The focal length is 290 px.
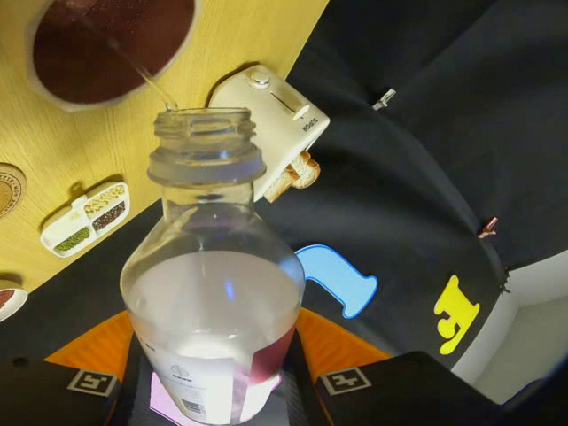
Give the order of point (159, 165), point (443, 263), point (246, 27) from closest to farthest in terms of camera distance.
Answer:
1. point (159, 165)
2. point (246, 27)
3. point (443, 263)

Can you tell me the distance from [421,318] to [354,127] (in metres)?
0.824

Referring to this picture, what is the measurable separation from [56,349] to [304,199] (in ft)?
2.670

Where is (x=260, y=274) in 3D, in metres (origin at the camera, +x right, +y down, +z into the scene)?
(-0.007, 0.022, 0.089)

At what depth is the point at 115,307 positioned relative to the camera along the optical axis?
0.561 meters

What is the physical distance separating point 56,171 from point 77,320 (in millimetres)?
494

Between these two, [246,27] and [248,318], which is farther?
[246,27]

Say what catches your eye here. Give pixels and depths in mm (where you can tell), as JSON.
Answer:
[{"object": "white cup", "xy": [94, 26]}, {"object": "clear plastic bottle", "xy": [213, 269]}, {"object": "white toaster", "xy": [277, 122], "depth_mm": 375}]

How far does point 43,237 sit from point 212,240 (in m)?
0.351

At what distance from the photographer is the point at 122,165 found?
0.378m

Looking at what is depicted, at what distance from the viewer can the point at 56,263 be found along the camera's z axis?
419mm

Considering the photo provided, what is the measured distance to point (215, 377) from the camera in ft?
0.284

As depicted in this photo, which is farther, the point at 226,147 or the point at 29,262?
the point at 29,262

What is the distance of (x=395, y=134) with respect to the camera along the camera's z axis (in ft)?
3.391

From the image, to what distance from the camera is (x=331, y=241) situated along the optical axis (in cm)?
82.7

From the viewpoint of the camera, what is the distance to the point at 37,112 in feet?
0.531

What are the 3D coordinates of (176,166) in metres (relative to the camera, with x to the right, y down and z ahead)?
(-0.030, -0.015, 0.077)

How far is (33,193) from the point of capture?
23.3cm
